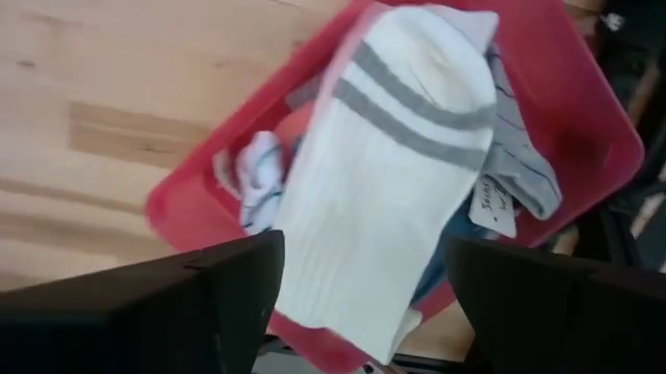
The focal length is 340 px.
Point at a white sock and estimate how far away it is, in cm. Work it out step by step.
Position in the image: (389, 161)
Edge pixels: (313, 327), (450, 25)
Size in the image = √((450 − 313)² + (327 − 25)²) = 332 px
Physical size ≈ 17.7 cm
Distance = focal length × physical size / size in the image = 340 × 17.7 / 332 = 18.1 cm
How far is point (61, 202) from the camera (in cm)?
26.2
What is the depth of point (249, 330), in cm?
7.8
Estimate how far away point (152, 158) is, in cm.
25.5
